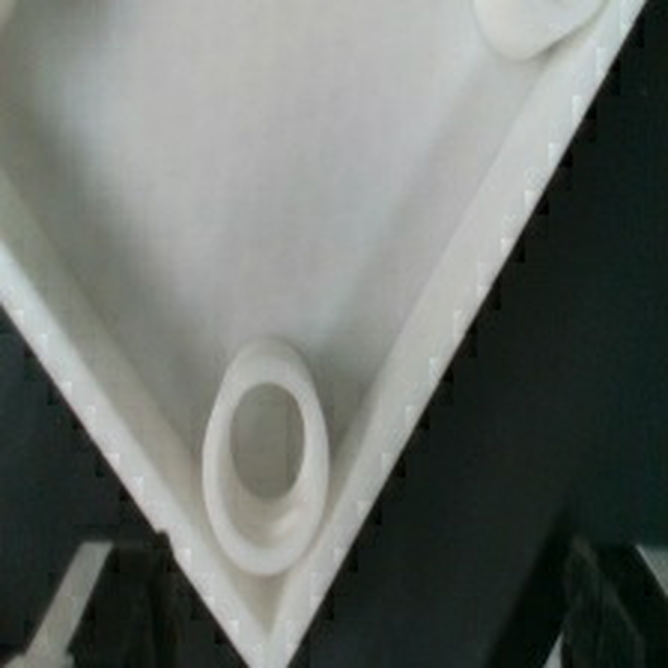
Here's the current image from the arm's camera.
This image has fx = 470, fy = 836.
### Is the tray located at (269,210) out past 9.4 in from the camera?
no

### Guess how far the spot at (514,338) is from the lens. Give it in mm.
around 158 mm

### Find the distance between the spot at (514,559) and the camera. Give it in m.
around 0.163 m

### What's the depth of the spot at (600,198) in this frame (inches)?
around 6.4 in

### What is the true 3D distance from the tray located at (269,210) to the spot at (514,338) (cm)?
around 8.4 cm

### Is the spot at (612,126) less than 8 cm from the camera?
no

